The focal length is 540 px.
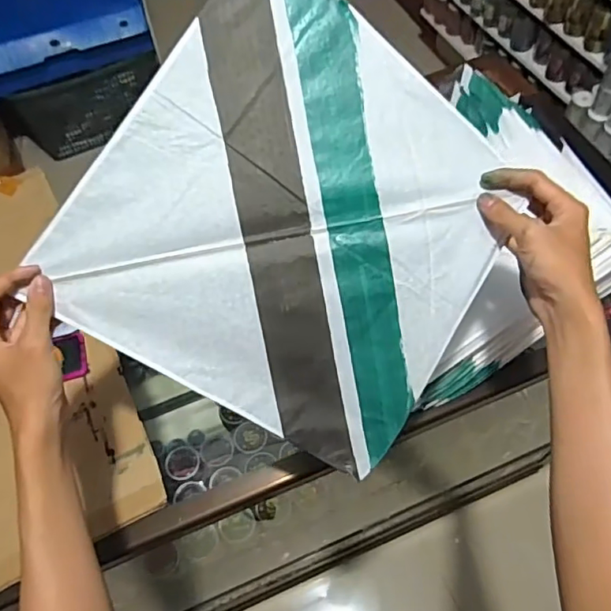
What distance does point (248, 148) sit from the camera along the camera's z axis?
47.5cm

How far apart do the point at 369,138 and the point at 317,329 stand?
6.85 inches

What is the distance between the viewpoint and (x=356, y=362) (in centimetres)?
50.2

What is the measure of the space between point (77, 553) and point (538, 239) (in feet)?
1.459

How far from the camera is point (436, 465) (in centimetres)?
122.0

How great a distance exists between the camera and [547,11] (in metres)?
1.711

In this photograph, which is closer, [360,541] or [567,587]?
[567,587]

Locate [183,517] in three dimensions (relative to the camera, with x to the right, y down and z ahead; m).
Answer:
(-0.140, 0.245, 0.605)

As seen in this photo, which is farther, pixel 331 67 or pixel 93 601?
pixel 331 67

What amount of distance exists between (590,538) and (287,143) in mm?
395

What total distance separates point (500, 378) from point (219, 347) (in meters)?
0.362

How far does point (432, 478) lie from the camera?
122.0 centimetres

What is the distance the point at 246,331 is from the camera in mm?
484

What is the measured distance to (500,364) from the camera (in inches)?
26.01

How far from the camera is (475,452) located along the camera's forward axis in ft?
3.929

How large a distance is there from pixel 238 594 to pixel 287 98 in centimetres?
112.6

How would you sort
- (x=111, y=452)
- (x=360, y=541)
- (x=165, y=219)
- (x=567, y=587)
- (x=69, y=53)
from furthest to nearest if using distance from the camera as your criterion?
1. (x=69, y=53)
2. (x=360, y=541)
3. (x=111, y=452)
4. (x=165, y=219)
5. (x=567, y=587)

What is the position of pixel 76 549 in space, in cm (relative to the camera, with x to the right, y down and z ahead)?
(-18.1, 19.4, 41.5)

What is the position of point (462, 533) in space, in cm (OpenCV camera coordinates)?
(42.2, 61.5, 141.1)

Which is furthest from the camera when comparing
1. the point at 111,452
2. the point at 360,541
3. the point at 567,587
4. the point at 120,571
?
the point at 360,541

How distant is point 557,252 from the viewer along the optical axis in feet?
1.427

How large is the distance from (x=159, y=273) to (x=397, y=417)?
0.256 metres

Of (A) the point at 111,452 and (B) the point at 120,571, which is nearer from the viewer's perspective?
(A) the point at 111,452
